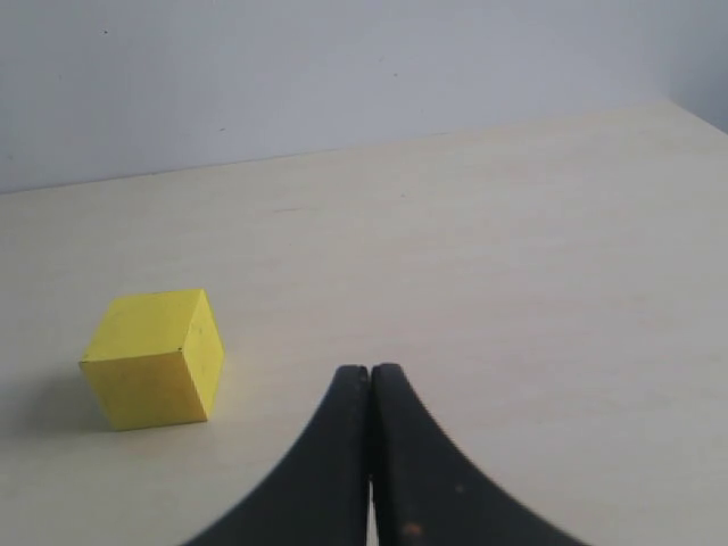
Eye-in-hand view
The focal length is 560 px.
- pixel [342, 263] range from camera: 45.6 centimeters
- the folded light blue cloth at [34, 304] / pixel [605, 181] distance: Folded light blue cloth not found
- camera depth of the cube: 30.7 centimeters
- camera range to pixel [408, 175]: 57.7 centimeters
